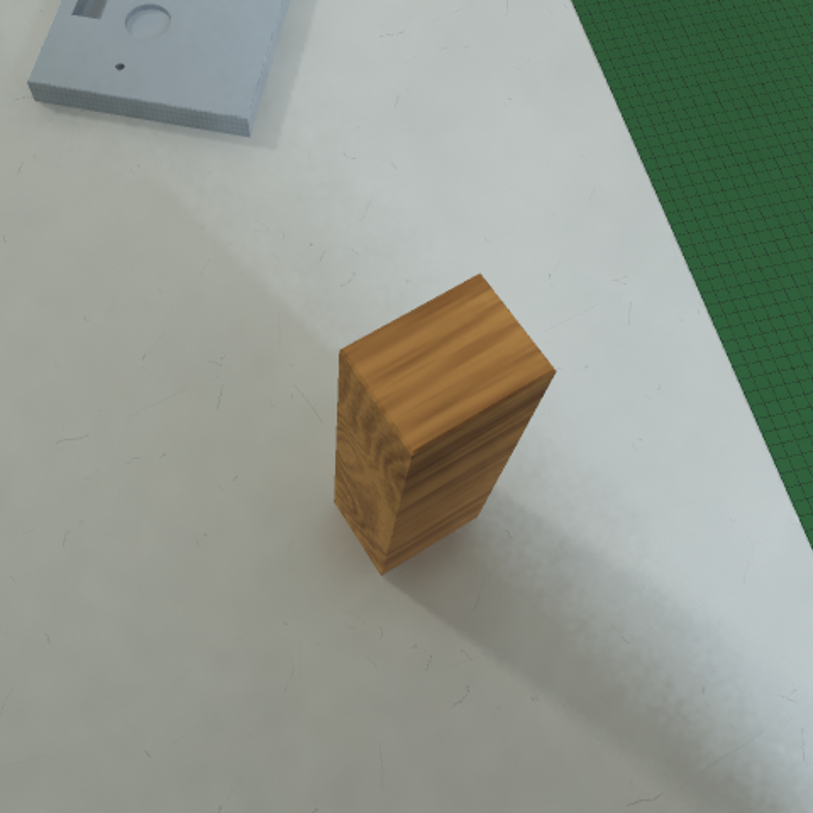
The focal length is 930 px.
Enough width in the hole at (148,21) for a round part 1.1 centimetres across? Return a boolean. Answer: true
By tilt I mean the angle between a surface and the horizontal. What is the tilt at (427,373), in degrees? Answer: 0
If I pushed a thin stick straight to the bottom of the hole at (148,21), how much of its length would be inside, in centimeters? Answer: 0.3
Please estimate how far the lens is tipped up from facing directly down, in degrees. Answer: 23
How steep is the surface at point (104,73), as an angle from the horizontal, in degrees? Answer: 0
